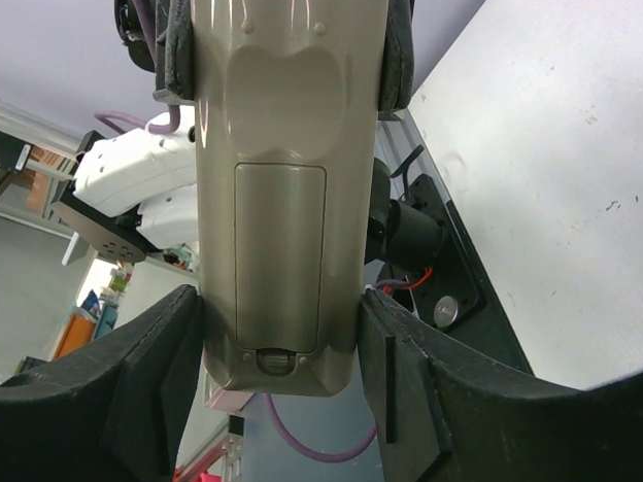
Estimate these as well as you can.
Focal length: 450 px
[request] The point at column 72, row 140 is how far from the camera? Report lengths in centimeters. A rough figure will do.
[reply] Seen from the camera, the point at column 72, row 140 lies at a depth of 72 centimeters.
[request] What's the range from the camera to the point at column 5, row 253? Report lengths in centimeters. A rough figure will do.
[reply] The z-distance from the camera to the point at column 5, row 253 is 300 centimeters.
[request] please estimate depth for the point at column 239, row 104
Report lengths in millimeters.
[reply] The z-distance from the camera to the point at column 239, row 104 is 112 millimeters.
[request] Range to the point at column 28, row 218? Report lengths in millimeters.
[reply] The z-distance from the camera to the point at column 28, row 218 is 3154 millimeters.
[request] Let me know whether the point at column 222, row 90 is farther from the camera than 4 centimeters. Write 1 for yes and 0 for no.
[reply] 1
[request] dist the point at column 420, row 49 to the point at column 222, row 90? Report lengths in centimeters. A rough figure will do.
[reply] Measured point to point, the point at column 420, row 49 and the point at column 222, row 90 are 58 centimeters apart.
